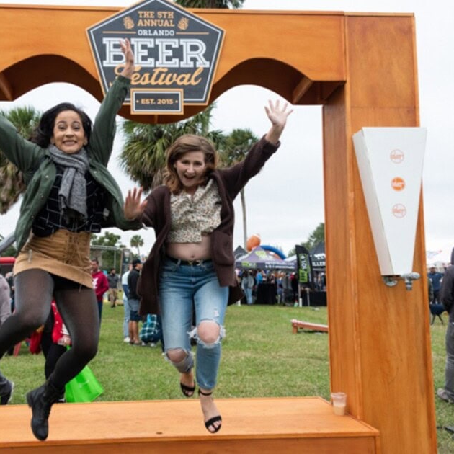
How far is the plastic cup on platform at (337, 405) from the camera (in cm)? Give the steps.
Opposite edges: (339, 392), (339, 415)
True size ~ 20.5 cm
Apparent size = 415 - 392 = 23 px
Focal length ~ 540 px
Depth = focal length * true size / apparent size = 540 * 20.5 / 23 = 481.3 cm
